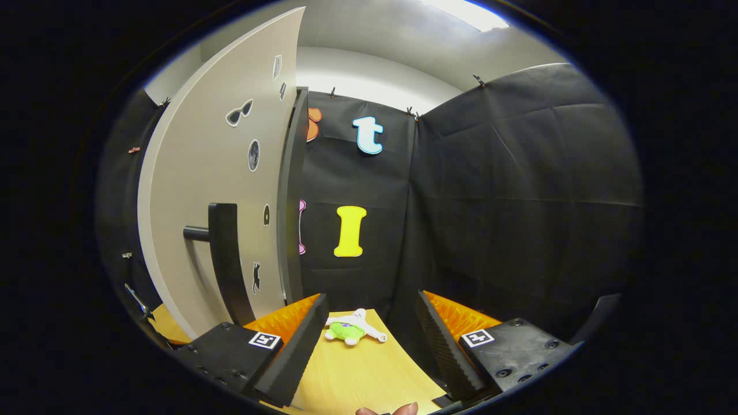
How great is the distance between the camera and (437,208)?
94.8 centimetres

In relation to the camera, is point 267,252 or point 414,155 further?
point 414,155

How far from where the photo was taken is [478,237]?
68.4 centimetres

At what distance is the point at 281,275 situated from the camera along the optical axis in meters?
0.39

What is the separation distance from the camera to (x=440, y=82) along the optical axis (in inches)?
57.10

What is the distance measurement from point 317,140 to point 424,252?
931 millimetres

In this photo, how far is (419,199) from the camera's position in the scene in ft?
3.61

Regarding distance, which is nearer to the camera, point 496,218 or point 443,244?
point 496,218

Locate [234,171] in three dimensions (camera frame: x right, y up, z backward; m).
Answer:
(-0.139, 0.047, -0.149)

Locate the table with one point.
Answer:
[357, 375]

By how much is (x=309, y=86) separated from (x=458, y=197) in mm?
1144

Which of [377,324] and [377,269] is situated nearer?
[377,324]

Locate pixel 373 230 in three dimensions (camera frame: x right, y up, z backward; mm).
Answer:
(24, -127, -1103)

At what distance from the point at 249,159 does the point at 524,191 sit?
768mm

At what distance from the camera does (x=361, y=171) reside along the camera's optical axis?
103.3 centimetres

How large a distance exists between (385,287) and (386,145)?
3.502 ft

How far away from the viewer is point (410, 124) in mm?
1182

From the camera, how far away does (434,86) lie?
139.1 centimetres
